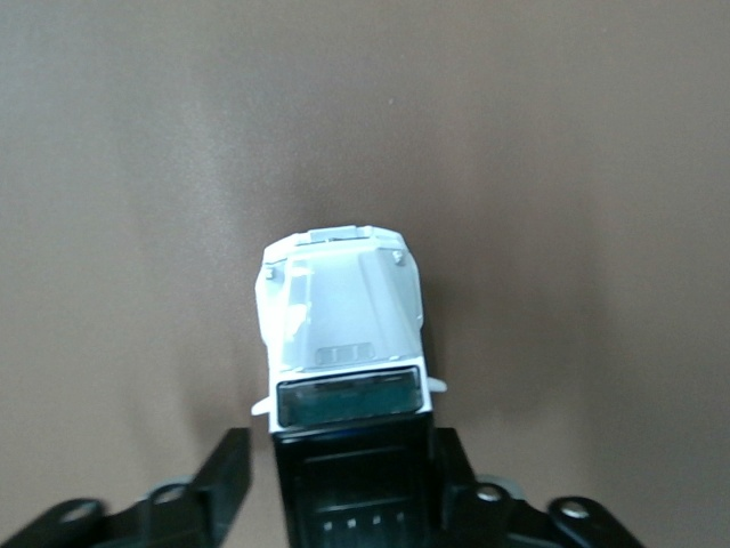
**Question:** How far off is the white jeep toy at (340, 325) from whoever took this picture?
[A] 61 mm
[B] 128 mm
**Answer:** [B] 128 mm

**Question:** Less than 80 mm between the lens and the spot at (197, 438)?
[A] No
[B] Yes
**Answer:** [A] No

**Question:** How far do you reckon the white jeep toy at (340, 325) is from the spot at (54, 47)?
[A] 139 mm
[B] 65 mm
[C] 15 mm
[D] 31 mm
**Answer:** [A] 139 mm

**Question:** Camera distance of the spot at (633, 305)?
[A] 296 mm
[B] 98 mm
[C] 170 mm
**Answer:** [C] 170 mm

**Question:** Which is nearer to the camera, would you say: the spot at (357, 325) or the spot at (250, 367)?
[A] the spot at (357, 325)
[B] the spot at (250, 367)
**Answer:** [A] the spot at (357, 325)

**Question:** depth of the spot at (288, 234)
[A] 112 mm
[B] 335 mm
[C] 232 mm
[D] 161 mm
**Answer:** [D] 161 mm

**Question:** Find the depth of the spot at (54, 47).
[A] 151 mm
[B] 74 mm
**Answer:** [A] 151 mm

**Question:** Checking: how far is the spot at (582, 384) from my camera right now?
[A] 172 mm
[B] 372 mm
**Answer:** [A] 172 mm

